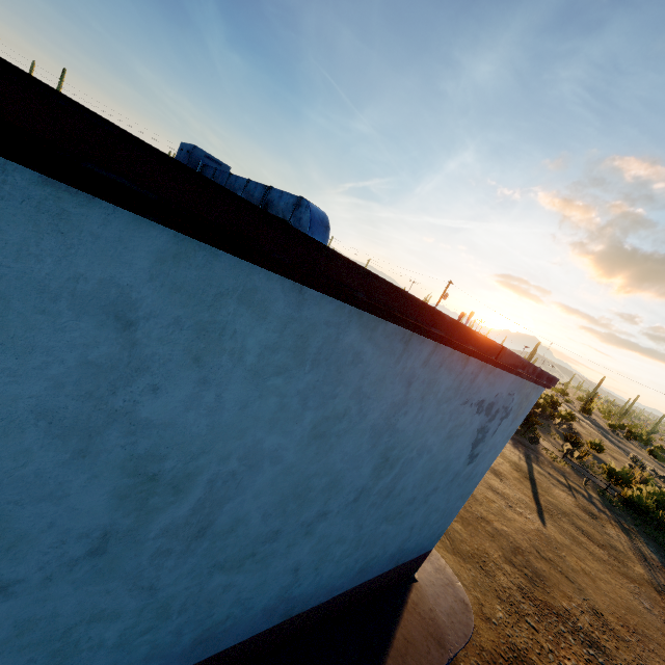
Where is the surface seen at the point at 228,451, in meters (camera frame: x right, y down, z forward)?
(-0.72, 0.82, 2.29)

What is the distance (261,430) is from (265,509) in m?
0.95

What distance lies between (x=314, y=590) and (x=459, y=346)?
367 cm

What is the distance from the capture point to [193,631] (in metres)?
3.10

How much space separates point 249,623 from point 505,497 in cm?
1302

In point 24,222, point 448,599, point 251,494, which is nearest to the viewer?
point 24,222

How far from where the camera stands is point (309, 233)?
4.62 meters

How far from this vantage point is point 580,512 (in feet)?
52.9

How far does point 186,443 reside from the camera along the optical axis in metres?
2.06

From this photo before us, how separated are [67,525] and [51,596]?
0.59 m

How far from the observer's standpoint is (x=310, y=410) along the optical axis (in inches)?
102

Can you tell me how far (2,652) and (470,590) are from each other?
8518mm

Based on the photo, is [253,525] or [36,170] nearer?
[36,170]

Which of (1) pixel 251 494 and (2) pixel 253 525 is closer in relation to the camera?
(1) pixel 251 494

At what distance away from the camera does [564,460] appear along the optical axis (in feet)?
74.7

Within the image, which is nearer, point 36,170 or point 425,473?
point 36,170

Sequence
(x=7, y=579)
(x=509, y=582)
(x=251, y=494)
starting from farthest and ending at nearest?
(x=509, y=582) → (x=251, y=494) → (x=7, y=579)

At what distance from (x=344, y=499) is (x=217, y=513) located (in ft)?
5.04

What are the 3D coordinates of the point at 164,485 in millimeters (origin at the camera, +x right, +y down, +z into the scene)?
(-1067, 974, 2113)

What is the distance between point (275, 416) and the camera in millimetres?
2400

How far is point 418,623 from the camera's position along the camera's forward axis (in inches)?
239

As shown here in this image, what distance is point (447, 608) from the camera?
672cm

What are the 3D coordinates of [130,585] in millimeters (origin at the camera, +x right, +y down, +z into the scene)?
(-1427, 1786, 2348)
